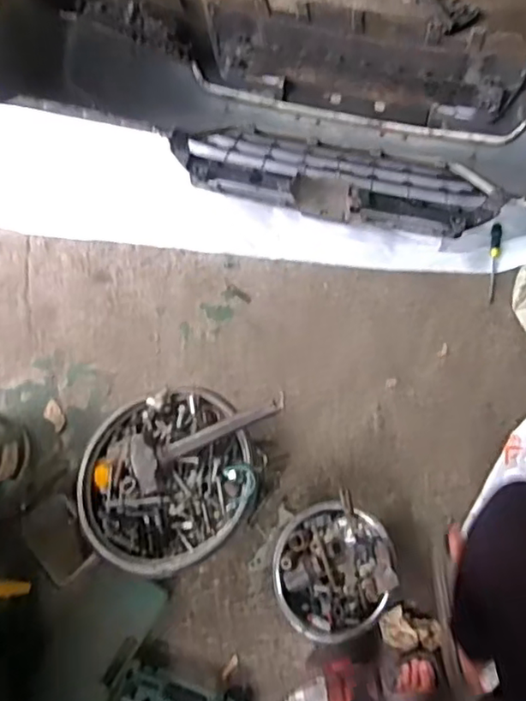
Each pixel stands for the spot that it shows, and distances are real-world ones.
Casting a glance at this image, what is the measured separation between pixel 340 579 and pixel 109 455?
0.551 meters

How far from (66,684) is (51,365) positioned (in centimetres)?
68.2

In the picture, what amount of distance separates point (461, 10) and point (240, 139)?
97.6 cm

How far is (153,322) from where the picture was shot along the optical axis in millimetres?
1607

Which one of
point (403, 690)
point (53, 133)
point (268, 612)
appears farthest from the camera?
point (53, 133)

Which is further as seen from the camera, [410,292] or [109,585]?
[410,292]

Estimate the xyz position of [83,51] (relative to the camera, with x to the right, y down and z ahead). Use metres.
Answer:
(-0.496, -0.826, 1.594)

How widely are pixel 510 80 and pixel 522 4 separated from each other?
74.7cm

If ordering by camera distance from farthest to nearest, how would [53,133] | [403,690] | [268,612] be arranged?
[53,133]
[268,612]
[403,690]

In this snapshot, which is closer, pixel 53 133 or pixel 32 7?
pixel 32 7

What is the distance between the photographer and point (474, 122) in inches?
64.29

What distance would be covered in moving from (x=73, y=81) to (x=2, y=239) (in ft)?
1.551

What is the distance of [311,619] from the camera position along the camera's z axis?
1.281m

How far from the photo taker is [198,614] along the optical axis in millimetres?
1403

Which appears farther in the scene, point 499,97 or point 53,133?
point 53,133

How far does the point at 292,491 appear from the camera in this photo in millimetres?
1450

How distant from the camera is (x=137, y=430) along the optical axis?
136.0 cm

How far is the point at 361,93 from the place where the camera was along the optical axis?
173.1 centimetres

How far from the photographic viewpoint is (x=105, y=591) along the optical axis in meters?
1.403

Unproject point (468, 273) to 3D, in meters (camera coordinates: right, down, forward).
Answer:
(0.562, -0.209, 1.543)

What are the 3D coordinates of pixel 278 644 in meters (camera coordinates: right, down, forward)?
(0.045, 0.606, 1.372)

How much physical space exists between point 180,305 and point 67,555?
61.4 centimetres

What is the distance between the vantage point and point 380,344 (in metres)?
1.508
